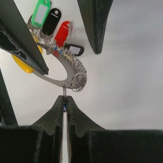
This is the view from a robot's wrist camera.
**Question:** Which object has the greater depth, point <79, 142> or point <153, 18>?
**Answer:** Point <153, 18>, it's more distant.

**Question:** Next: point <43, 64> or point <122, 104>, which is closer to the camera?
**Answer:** Point <43, 64> is nearer the lens.

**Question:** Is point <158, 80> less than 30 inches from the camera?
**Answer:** yes

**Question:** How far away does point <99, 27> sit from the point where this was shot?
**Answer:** 3.6 inches.

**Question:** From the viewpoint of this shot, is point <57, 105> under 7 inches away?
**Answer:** yes

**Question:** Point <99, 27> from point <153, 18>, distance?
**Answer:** It's about 10.4 inches.

